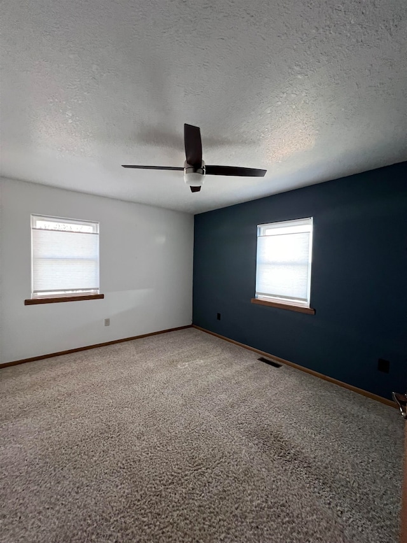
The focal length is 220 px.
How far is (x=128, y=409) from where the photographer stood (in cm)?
207

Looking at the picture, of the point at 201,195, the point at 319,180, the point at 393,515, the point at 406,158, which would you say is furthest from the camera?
the point at 201,195

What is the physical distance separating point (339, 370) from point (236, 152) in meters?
2.71

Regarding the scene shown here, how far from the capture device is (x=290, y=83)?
1.24 m

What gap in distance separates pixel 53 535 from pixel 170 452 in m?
0.72

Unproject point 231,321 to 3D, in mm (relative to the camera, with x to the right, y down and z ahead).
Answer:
(502, 911, 3930)

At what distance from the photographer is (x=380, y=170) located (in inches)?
91.0

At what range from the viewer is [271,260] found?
3.37m

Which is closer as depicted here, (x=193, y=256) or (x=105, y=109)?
(x=105, y=109)

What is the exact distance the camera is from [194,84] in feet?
4.15

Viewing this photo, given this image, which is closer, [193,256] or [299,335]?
[299,335]

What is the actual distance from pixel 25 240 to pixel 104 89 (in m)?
2.51

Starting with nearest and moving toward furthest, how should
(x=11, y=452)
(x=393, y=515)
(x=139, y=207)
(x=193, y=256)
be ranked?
(x=393, y=515), (x=11, y=452), (x=139, y=207), (x=193, y=256)

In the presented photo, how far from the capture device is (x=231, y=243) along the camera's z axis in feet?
12.9

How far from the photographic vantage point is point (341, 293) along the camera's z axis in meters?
2.59

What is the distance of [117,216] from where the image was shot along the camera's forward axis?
369cm

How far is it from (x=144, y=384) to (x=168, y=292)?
2129mm

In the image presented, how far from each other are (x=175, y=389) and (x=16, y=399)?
159 centimetres

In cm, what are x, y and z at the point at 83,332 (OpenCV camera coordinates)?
(-190, 97, 343)

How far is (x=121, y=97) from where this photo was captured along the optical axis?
1369 millimetres

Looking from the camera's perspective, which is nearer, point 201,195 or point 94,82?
point 94,82

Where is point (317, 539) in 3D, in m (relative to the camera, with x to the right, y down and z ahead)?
(0.59, 1.38, 1.12)

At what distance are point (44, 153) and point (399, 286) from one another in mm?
3781
